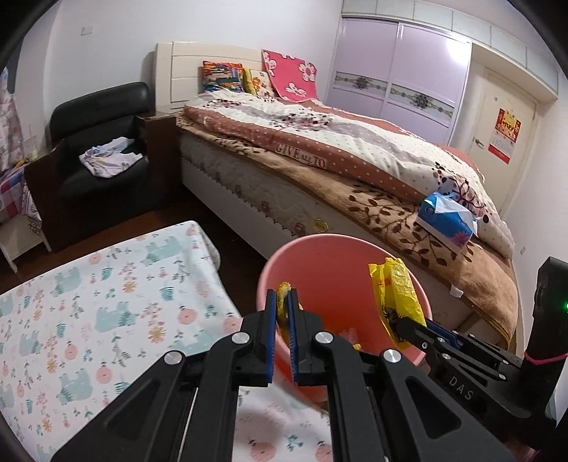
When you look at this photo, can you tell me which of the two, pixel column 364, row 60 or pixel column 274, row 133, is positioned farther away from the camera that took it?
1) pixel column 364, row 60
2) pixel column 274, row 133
1
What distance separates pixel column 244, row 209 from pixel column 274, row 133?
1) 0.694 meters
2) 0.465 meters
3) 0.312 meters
3
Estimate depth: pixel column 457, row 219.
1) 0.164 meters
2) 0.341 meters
2
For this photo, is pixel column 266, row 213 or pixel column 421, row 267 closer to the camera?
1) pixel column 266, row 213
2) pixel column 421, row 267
2
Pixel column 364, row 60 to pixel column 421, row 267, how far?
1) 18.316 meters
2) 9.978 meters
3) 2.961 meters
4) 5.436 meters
3
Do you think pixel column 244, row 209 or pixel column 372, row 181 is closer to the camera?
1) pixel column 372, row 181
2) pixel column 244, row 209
1
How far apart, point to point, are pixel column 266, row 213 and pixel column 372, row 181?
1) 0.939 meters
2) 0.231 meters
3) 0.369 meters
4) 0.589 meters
3
